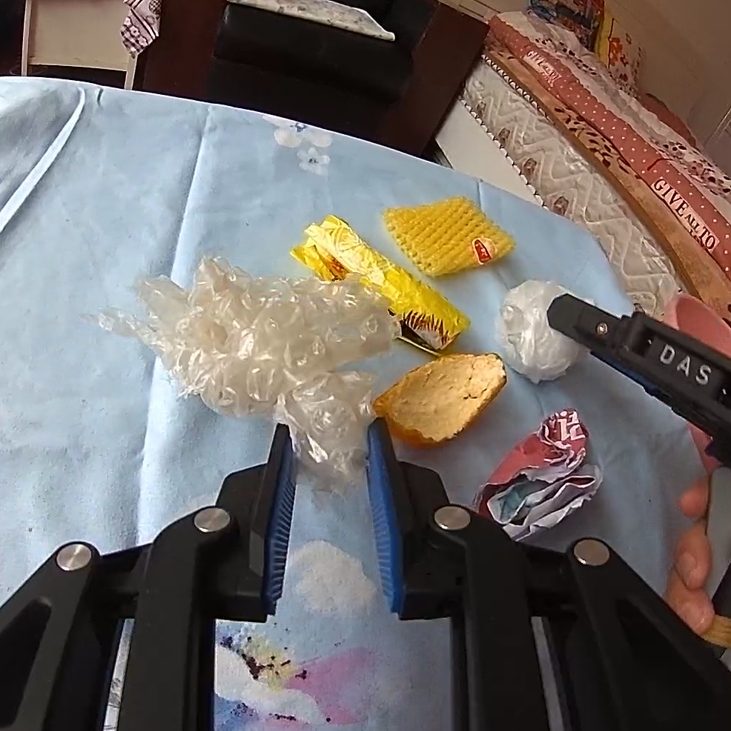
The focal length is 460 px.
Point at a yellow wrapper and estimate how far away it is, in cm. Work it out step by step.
Location: (334, 253)
Edges: (305, 229), (453, 340)
Apparent size = sqrt((453 - 305)^2 + (340 - 229)^2) = 185 px
True size ≈ 9.2 cm
Depth = focal length * true size / apparent size = 460 * 9.2 / 185 = 22.9 cm
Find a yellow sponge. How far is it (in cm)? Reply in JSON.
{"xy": [449, 236], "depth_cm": 27.7}
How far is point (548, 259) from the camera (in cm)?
33.4
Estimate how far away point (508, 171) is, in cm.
107.6
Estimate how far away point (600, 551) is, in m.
0.06
